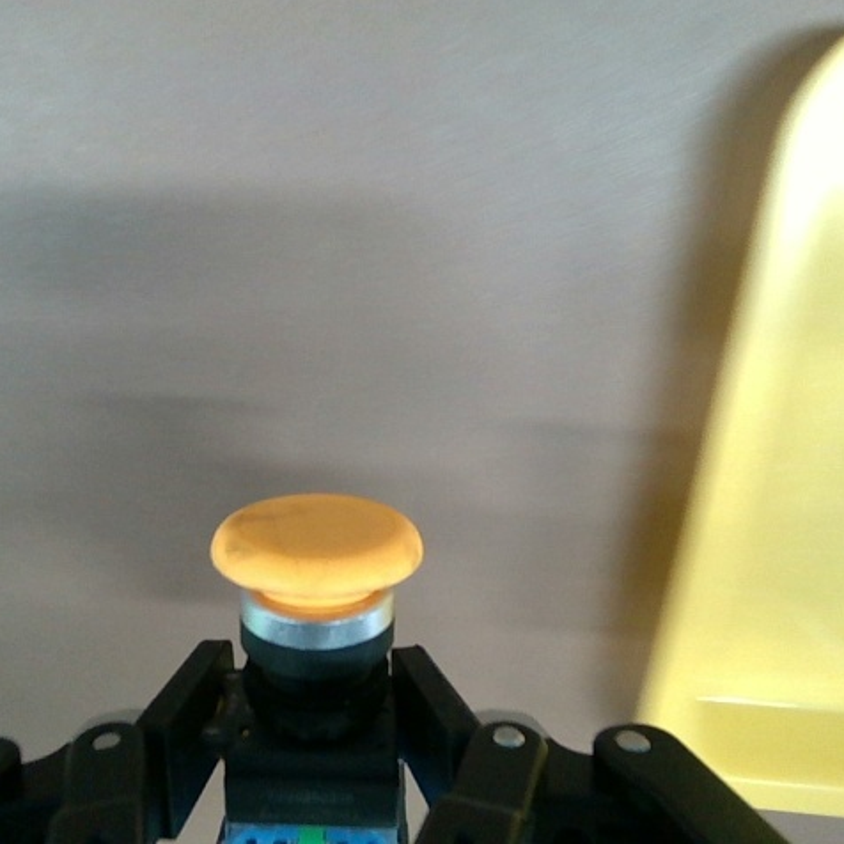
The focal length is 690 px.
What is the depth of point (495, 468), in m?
0.243
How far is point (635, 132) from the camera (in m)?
0.206
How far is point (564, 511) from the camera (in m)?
0.247
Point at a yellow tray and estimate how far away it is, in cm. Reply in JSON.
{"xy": [786, 667], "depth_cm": 26.6}
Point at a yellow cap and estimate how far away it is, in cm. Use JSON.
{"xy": [316, 555], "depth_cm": 12.4}
